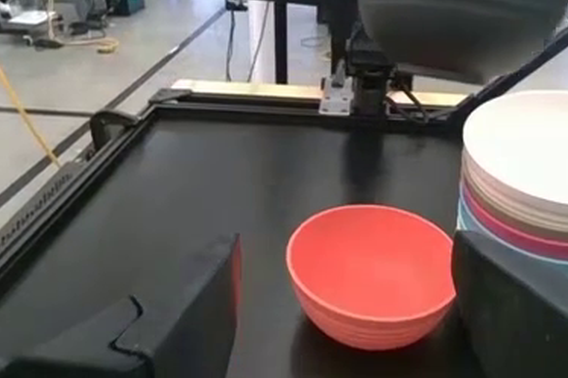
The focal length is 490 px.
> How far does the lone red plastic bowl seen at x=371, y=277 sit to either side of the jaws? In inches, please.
right by 2.1
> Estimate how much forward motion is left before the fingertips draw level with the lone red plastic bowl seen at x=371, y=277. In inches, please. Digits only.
12.3
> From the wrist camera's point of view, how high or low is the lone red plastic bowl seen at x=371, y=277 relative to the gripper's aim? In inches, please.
down by 7.8
